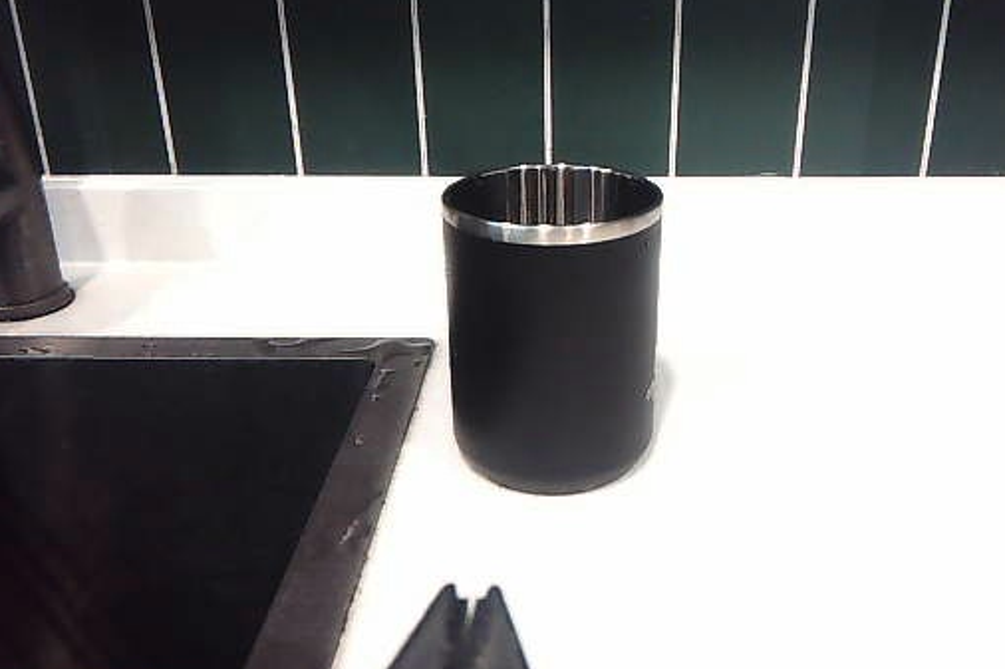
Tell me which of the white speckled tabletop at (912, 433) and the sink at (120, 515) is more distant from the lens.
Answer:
the sink
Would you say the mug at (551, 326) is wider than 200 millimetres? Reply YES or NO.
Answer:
NO
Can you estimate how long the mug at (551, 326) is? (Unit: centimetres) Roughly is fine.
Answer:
13 centimetres
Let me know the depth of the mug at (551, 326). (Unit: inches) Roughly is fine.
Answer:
13 inches
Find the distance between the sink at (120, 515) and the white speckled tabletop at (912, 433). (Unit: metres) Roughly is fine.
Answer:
0.39 metres
